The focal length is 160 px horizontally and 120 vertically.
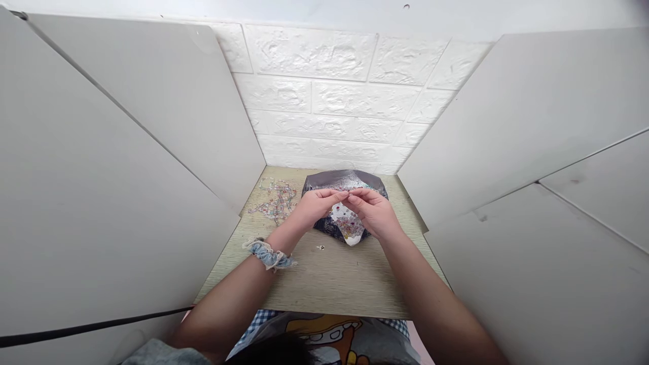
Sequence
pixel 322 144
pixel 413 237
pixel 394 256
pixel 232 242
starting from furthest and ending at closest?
pixel 322 144, pixel 413 237, pixel 232 242, pixel 394 256

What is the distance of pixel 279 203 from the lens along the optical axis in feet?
1.25

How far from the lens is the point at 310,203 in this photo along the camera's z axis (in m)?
0.25

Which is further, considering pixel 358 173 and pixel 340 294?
pixel 358 173

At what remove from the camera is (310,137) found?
0.40 meters

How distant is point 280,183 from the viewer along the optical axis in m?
0.44

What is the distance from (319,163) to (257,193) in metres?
0.20

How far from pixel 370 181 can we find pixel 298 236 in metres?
0.29

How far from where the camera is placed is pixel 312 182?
0.43 m

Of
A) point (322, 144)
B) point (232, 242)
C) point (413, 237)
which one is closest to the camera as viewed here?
point (232, 242)

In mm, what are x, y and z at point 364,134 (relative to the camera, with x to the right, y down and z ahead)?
(98, -150, 375)

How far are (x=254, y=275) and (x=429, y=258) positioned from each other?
1.031ft

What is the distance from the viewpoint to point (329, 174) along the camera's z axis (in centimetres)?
41.9

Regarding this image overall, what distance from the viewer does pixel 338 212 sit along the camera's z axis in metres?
0.38

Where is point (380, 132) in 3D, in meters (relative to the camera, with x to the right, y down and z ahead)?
(0.132, -0.153, 0.369)

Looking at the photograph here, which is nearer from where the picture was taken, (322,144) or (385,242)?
(385,242)

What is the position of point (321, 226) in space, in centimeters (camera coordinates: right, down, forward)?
(-0.3, 11.7, 32.8)

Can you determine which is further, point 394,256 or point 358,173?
point 358,173

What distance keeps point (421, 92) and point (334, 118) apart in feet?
0.55

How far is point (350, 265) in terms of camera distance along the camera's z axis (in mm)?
289

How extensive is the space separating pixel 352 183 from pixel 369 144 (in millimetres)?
138

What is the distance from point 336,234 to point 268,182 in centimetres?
25.0

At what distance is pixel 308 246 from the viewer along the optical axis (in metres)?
0.31
